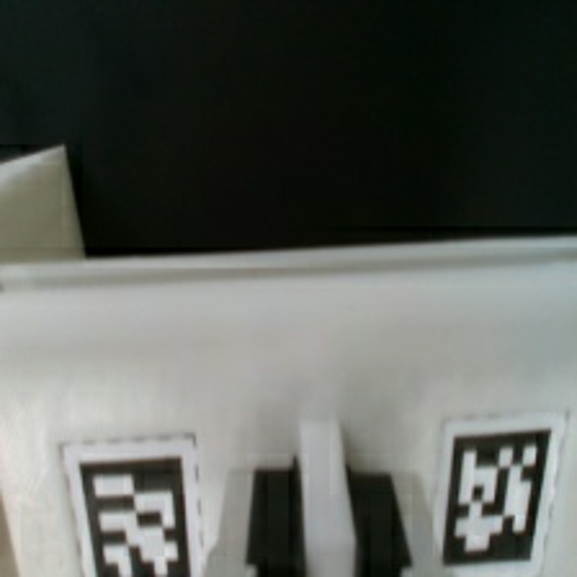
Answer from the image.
front-most of pixel (547, 202), pixel (222, 382): pixel (222, 382)
measured distance pixel (222, 382) to pixel (300, 70): 5.6 cm
measured depth of pixel (470, 197): 13.0 cm
pixel (369, 114) distance to camera: 12.4 cm
pixel (300, 70) depth from viewpoint: 12.0 cm
